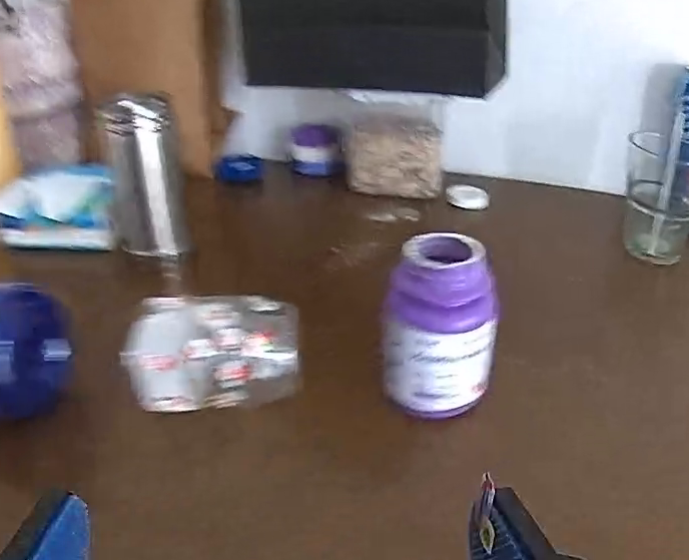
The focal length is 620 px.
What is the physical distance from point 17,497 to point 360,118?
45.4 cm

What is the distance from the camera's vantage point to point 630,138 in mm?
492

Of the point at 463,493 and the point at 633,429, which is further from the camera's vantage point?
the point at 633,429

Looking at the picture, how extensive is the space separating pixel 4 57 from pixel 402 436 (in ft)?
2.067

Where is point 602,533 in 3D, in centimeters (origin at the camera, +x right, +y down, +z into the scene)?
(13.3, 12.3, 27.2)

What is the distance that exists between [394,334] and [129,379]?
17.8 centimetres

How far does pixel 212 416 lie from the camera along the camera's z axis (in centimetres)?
35.4

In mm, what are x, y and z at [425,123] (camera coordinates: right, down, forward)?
(78, -149, 572)

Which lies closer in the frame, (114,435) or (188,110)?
(114,435)

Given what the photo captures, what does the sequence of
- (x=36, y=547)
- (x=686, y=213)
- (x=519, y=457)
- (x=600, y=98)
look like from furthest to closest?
(x=600, y=98) > (x=686, y=213) > (x=519, y=457) > (x=36, y=547)

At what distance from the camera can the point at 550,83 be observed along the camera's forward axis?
0.603 metres

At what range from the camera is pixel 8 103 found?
2.121ft

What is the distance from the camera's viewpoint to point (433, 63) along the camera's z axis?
0.507 m

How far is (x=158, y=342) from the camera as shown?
1.072ft

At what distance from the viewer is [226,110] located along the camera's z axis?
70.6 cm

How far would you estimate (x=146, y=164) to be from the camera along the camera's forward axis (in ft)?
1.526

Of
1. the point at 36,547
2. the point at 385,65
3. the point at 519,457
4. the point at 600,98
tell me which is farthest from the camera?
the point at 600,98

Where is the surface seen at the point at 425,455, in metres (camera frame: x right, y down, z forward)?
(0.045, 0.094, 0.324)

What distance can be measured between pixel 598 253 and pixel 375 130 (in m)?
0.241

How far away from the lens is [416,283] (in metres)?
0.315

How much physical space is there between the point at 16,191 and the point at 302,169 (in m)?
0.310

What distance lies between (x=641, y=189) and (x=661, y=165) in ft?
0.099

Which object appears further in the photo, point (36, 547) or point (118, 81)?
point (118, 81)
